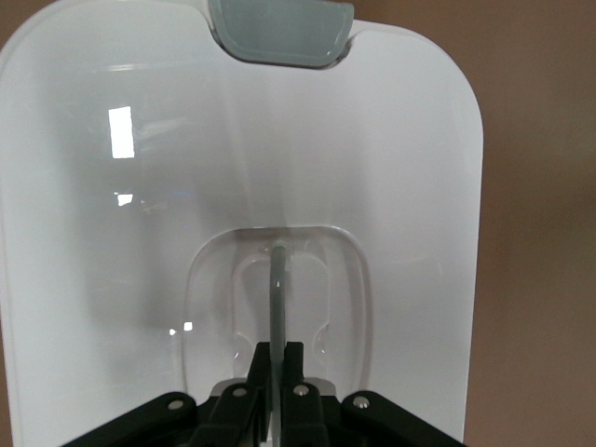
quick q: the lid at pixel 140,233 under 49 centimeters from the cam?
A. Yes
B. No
A. Yes
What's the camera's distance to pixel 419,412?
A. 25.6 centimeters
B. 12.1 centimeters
A. 25.6 centimeters
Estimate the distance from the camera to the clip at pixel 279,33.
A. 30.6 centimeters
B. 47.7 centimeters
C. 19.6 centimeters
C. 19.6 centimeters
